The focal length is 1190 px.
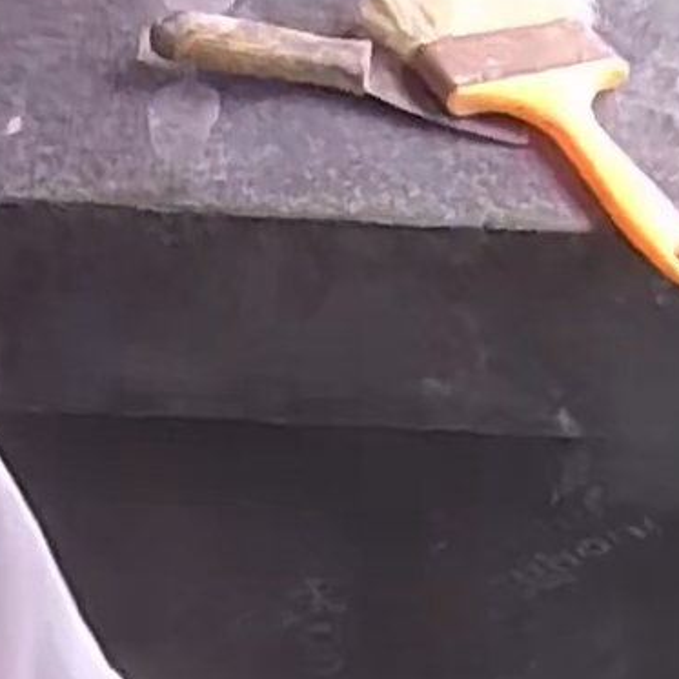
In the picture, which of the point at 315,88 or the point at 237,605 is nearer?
the point at 315,88

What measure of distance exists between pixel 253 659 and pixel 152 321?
16.12 inches

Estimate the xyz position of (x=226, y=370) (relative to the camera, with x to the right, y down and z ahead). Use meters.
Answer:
(-0.055, 0.015, 0.582)

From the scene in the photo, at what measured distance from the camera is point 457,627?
0.840 m

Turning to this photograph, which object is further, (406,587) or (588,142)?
(406,587)

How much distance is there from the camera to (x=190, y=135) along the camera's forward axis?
54.2cm

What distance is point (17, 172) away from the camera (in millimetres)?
512

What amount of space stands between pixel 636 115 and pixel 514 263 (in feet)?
0.350

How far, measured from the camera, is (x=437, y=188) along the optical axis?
1.713 ft

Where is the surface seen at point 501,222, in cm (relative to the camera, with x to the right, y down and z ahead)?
(7.0, -5.0, 51.1)

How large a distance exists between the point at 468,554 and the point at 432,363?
26.2 cm

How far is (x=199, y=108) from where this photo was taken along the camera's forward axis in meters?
0.553

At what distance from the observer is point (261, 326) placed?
0.558 meters

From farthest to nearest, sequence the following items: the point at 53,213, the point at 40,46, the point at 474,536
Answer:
the point at 474,536, the point at 40,46, the point at 53,213

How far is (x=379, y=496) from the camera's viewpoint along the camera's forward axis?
0.752 metres

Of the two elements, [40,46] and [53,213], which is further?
[40,46]

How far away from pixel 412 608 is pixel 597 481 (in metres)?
0.175

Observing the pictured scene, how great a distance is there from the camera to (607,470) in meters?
0.724

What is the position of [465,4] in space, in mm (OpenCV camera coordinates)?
(61, -163, 571)

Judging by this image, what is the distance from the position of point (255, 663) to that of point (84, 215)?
486mm

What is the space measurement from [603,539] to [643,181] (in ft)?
1.095

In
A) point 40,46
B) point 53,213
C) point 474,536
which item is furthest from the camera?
point 474,536

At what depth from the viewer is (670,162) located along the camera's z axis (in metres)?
0.537
